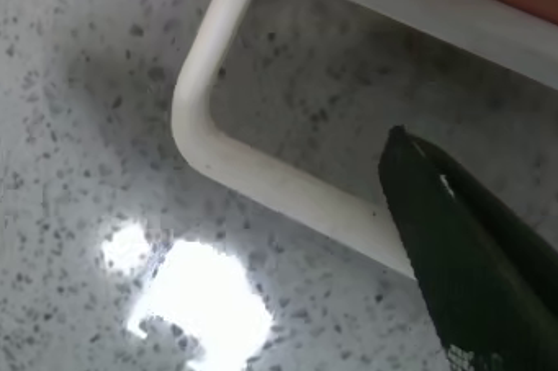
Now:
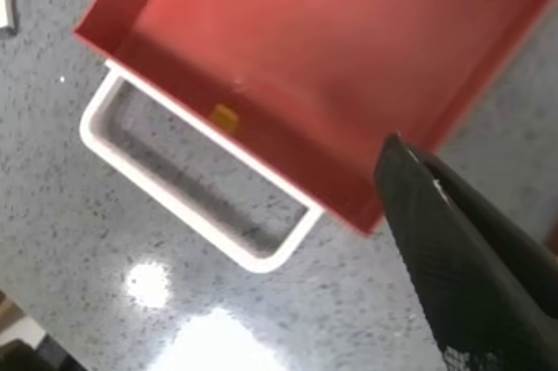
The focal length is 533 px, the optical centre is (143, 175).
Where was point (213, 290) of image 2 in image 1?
out of view
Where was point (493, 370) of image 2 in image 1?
on the gripper
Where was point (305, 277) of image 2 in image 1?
out of view
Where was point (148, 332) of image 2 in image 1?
out of view
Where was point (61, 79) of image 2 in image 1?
out of view
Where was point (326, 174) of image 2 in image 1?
out of view
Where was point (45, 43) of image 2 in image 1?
out of view
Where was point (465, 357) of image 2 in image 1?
on the gripper
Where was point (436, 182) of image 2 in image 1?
on the gripper
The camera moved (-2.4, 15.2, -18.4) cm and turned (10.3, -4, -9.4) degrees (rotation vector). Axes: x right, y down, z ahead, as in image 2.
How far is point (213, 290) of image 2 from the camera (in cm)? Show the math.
In image 1: out of view, so can't triangulate
Estimated depth ≈ 33.6 cm
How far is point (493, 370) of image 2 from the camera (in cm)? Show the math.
In image 1: it moves with the camera, so can't triangulate
Estimated depth ≈ 8.2 cm
